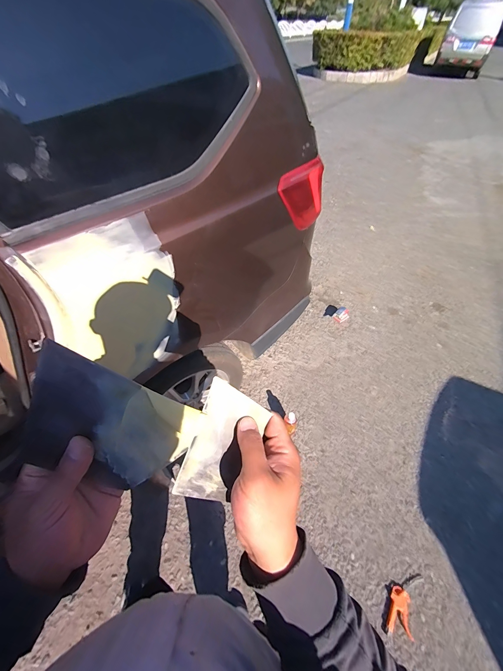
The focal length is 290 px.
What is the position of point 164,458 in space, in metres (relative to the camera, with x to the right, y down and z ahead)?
(-0.088, 0.124, 0.287)

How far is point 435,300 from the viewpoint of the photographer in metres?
2.331

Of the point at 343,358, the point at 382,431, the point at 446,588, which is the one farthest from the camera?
the point at 343,358

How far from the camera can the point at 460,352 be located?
1968 millimetres

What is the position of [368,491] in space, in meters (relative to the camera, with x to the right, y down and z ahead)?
(0.554, 0.736, 1.352)

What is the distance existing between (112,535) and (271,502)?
1.389 m

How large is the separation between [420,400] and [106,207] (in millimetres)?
1815

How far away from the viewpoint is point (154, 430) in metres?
0.268

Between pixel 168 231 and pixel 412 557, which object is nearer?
pixel 168 231

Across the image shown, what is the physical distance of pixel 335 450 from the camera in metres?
1.476

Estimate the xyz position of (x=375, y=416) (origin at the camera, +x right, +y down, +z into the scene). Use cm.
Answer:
(70.1, 45.4, 160.8)

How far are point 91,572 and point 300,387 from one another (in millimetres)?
1292

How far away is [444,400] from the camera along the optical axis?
5.542 feet

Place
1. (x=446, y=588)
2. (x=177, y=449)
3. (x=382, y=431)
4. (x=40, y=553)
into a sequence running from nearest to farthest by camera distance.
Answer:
(x=40, y=553) → (x=177, y=449) → (x=446, y=588) → (x=382, y=431)

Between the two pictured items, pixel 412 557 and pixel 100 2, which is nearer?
pixel 100 2

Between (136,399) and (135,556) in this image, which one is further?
(135,556)

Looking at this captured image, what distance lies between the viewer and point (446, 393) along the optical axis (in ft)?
5.632

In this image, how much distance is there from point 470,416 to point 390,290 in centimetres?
111.1

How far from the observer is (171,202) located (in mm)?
749

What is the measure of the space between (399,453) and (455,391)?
2.043 ft

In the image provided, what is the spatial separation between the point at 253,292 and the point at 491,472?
4.931 feet

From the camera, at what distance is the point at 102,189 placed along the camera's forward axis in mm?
662

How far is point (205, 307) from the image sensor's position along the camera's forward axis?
975mm
